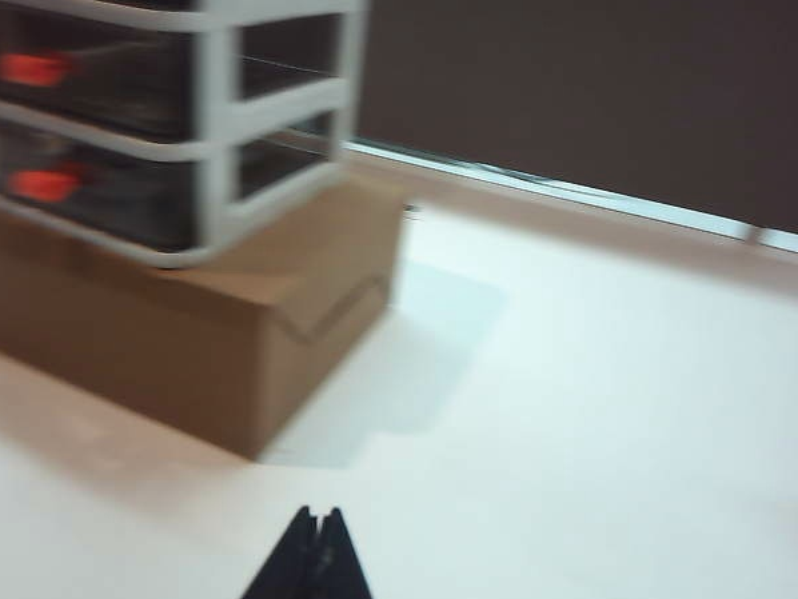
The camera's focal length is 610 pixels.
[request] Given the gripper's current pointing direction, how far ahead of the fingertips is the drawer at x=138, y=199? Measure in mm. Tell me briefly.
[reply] The remaining forward travel before the fingers are even with the drawer at x=138, y=199 is 171mm.
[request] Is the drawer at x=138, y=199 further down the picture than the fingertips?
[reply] No.
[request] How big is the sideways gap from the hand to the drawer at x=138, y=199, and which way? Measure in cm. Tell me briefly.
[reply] The left/right gap between the gripper fingers and the drawer at x=138, y=199 measures 9.4cm left.
